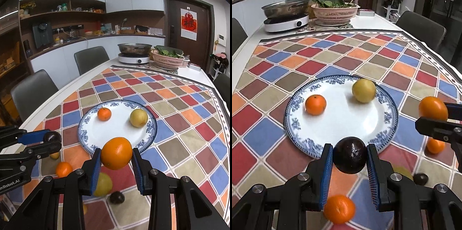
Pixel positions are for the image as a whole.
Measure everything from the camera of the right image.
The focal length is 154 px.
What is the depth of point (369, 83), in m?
0.30
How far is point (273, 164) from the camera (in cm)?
21.8
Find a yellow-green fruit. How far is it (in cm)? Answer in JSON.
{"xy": [364, 90], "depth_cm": 29.2}
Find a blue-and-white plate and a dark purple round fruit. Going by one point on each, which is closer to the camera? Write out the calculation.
Blue-and-white plate: at (341, 122), depth ≈ 28.1 cm
Dark purple round fruit: at (350, 157), depth ≈ 10.5 cm
Depths: 10.5 < 28.1
Closer to the camera: dark purple round fruit
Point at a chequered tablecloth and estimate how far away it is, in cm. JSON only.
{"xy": [376, 65], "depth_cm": 43.8}
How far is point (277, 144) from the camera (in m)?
0.24
